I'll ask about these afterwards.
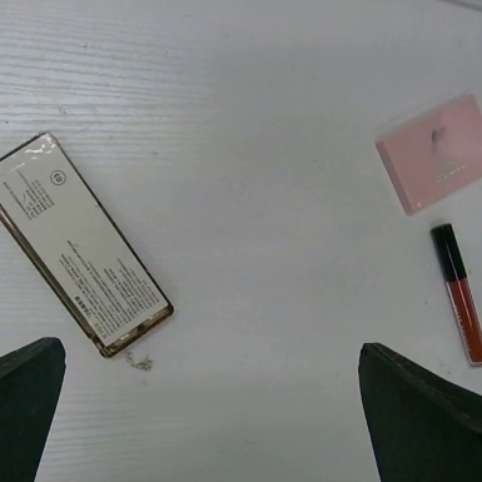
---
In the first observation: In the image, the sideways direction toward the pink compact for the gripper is right.
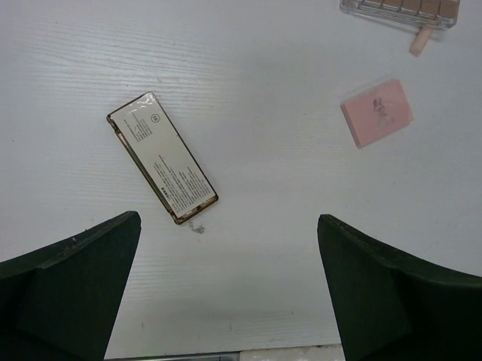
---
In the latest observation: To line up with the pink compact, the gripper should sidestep right.
